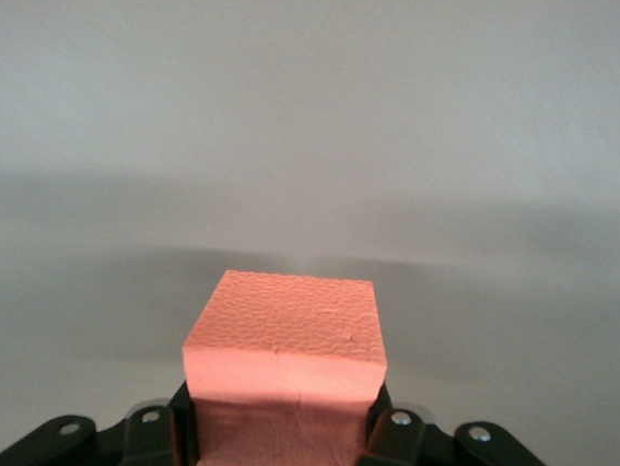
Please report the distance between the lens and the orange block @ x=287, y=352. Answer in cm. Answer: It's 11.9cm away.
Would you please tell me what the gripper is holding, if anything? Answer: A pinkish-orange block
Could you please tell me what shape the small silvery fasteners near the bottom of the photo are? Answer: They are round.
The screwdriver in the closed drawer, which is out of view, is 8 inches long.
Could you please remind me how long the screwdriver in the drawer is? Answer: The screwdriver is 8 inches long.
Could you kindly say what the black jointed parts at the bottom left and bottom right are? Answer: The gripper's fingers
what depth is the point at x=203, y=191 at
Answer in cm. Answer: It's about 26.6cm away.
